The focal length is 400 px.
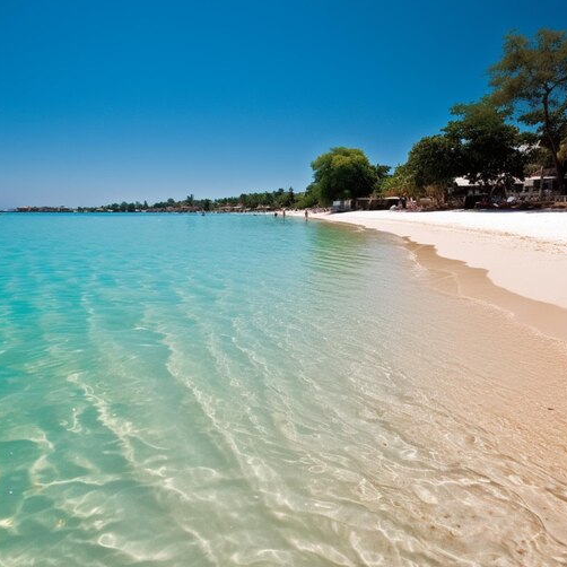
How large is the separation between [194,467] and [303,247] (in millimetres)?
19917

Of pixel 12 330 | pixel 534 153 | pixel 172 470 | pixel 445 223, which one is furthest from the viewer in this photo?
pixel 534 153

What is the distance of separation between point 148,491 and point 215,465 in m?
0.57

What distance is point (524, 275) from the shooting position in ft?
39.0

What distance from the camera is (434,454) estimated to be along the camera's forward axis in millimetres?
3481

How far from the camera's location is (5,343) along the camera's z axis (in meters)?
6.31

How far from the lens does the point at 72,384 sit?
4.86 m

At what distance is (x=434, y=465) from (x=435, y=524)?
2.11 feet

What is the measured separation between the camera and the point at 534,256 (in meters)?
15.1

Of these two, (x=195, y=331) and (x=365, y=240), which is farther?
(x=365, y=240)

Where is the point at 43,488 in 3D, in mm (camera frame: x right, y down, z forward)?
(-1902, 1624, 3043)

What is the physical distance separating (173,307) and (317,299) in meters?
3.30

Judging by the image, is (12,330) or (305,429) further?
(12,330)

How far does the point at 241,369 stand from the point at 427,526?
121 inches

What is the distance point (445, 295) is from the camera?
32.2 feet

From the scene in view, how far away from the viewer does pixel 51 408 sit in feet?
14.1

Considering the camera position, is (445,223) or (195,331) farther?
(445,223)

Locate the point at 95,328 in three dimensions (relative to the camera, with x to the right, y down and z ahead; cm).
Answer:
(-349, 83, 722)

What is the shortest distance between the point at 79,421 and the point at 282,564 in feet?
8.72

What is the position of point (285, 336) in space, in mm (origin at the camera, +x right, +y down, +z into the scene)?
(14, 883, 6715)

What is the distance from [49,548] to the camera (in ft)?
8.21

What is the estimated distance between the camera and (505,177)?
168 feet

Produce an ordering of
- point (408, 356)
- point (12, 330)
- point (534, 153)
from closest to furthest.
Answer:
point (408, 356) < point (12, 330) < point (534, 153)
